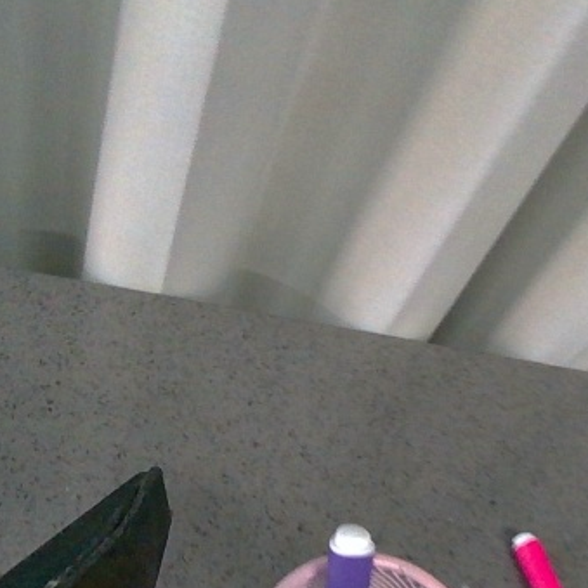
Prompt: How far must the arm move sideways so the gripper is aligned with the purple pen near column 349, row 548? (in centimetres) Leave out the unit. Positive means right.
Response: -1.8

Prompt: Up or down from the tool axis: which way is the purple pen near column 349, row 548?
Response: down

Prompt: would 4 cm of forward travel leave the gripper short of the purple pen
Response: yes

